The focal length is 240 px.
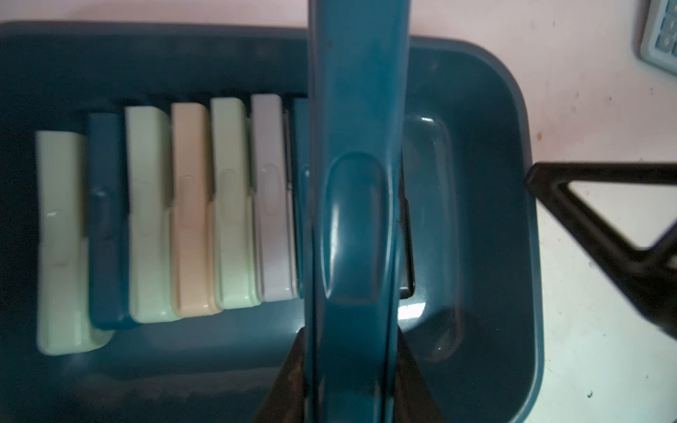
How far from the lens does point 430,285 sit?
22.0 centimetres

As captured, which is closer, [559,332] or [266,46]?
[266,46]

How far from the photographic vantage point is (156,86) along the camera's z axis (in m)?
0.166

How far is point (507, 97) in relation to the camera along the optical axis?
0.167m

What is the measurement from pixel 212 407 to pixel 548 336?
30.5 cm

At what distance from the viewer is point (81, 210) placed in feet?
0.529

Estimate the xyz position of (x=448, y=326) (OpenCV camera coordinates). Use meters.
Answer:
(0.101, 0.098, 0.222)

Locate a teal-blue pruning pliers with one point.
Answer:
(356, 144)

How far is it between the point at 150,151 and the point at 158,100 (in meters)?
0.040

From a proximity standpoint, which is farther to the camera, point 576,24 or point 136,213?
point 576,24

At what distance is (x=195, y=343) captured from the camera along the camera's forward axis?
0.196m

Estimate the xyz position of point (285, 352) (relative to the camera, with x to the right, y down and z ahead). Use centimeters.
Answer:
(-4.4, 11.1, 20.4)

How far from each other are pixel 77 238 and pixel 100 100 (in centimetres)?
9.0

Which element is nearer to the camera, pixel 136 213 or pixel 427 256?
pixel 136 213

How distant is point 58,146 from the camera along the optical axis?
15.8cm

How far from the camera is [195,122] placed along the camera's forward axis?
166 mm

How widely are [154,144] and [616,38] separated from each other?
452 millimetres

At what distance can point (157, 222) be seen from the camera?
0.165 meters
